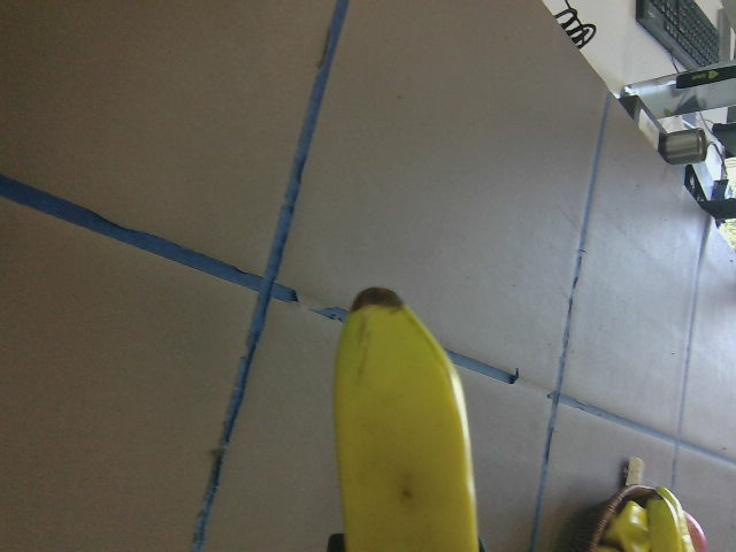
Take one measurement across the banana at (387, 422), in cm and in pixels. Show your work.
Real size ≈ 3.1 cm
Edge pixels: (336, 427), (466, 415)
Apparent size = √((466 − 336)² + (427 − 415)²) = 131 px
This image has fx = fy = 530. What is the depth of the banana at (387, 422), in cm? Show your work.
Distance = focal length × real size ÷ apparent size = 530 × 3.1 ÷ 131 = 12.5 cm
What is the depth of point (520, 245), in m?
0.63
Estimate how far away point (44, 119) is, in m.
0.28
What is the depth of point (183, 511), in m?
0.34
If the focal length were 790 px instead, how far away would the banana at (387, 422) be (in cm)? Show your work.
Distance = focal length × real size ÷ apparent size = 790 × 3.1 ÷ 131 = 18.7 cm
